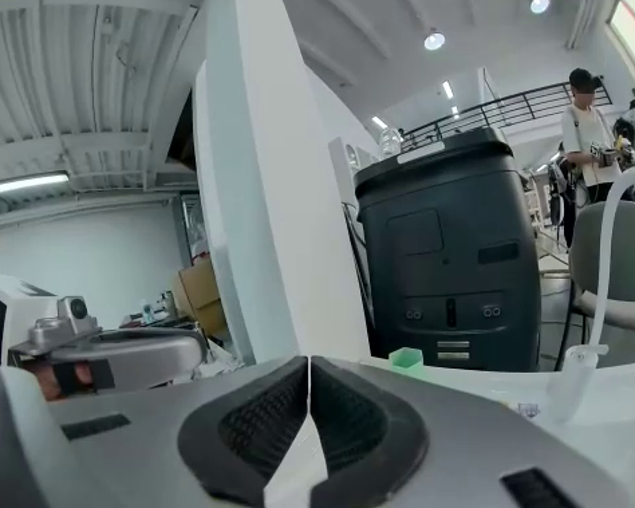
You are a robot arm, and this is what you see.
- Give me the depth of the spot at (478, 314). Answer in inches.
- Approximately 18.7 inches.
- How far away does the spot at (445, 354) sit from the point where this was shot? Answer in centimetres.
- Roughly 53.7 centimetres.
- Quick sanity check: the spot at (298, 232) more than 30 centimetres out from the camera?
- yes
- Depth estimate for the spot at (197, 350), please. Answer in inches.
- Depth: 4.5 inches.
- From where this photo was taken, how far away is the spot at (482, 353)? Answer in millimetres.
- It's about 469 millimetres away.
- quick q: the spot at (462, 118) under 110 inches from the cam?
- no
